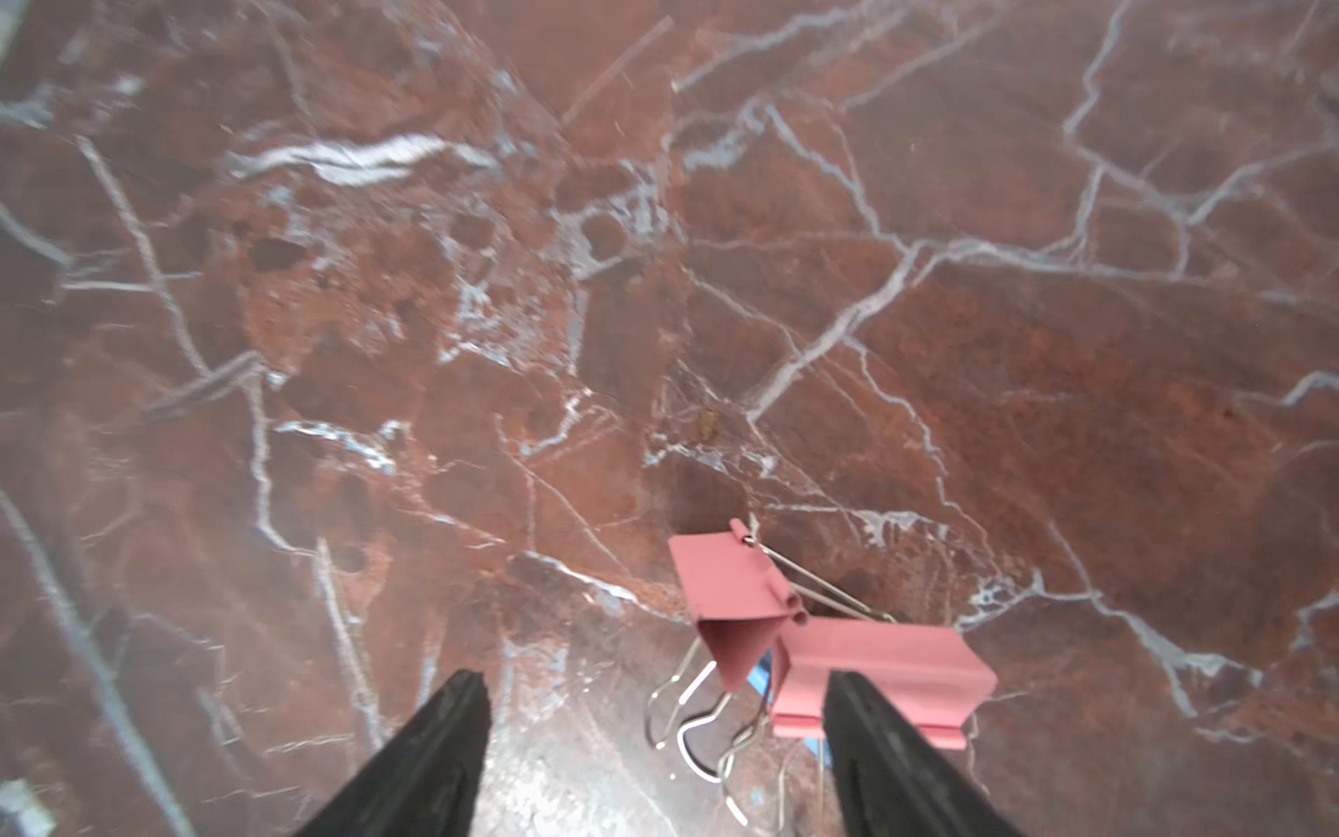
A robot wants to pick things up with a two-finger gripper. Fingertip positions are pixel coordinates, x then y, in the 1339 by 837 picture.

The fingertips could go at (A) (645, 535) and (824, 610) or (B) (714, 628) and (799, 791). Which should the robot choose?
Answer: A

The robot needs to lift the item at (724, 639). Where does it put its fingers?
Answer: [[666, 620], [799, 527]]

